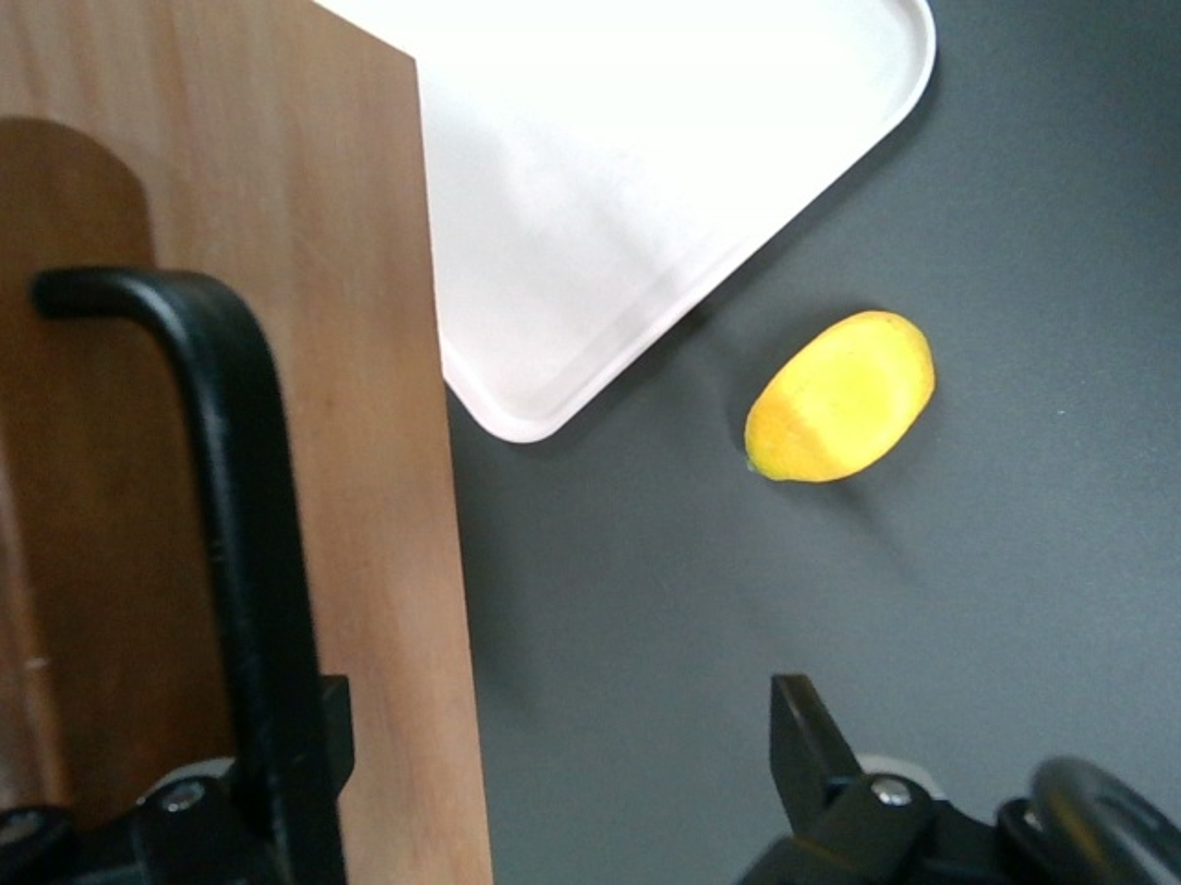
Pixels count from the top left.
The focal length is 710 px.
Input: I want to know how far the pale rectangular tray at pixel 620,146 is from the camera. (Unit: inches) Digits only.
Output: 13.1
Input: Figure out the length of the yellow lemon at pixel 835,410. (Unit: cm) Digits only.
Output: 8.3
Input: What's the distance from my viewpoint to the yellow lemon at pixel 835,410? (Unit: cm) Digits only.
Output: 28.7
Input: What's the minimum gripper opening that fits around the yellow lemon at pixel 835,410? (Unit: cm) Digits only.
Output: 5.3
